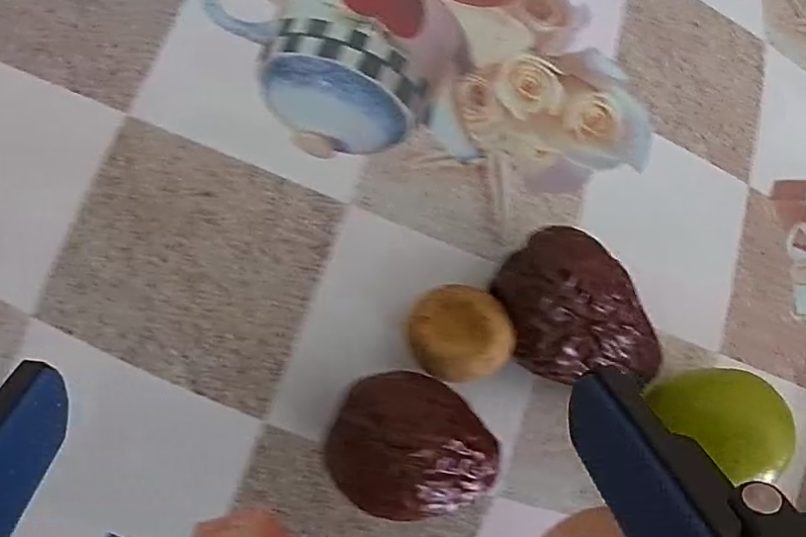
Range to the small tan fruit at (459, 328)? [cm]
13.6 centimetres
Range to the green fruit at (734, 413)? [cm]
12.7 centimetres
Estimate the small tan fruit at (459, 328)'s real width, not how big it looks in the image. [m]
0.024 metres
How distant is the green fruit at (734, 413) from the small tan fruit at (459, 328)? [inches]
3.3 inches
